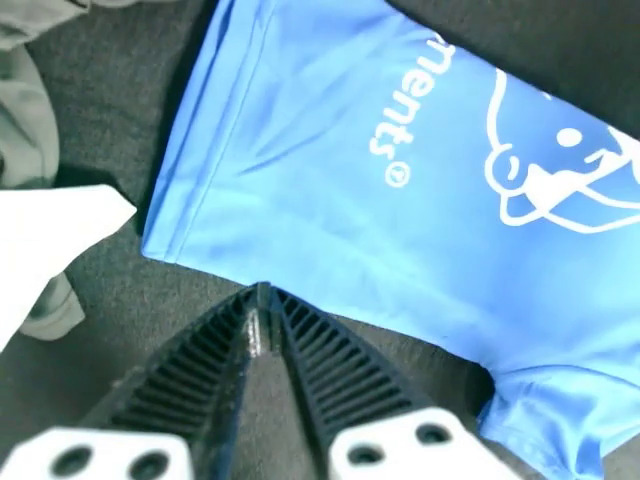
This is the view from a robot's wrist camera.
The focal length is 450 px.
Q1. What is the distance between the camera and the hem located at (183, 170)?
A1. Its depth is about 0.229 m.

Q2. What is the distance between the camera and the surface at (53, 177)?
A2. Its depth is about 0.233 m.

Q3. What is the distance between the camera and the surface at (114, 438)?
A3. Its depth is about 0.074 m.

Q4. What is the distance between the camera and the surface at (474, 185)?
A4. Its depth is about 0.239 m.

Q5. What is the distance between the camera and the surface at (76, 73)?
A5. Its depth is about 0.226 m.

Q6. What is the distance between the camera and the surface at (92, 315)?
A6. Its depth is about 0.259 m.

